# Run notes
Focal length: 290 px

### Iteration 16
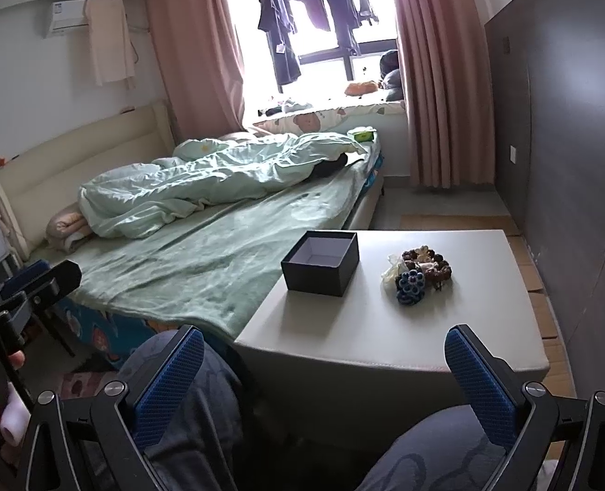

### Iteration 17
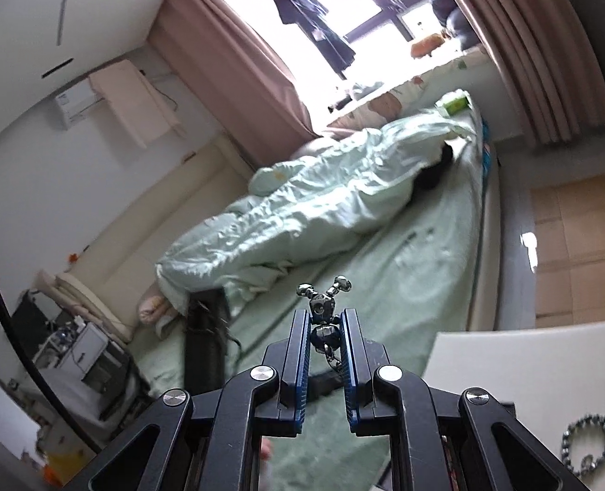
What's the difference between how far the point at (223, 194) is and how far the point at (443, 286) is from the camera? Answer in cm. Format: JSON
{"answer_cm": 193.9}

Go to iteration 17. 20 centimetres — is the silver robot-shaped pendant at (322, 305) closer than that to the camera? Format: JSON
{"answer": true}

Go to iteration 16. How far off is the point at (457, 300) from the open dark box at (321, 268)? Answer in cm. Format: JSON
{"answer_cm": 21.4}

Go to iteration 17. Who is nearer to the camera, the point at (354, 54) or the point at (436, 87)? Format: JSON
{"answer": "point at (436, 87)"}

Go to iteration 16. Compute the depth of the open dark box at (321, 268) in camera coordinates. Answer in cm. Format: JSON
{"answer_cm": 43.9}

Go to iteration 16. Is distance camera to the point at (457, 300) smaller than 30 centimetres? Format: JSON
{"answer": false}

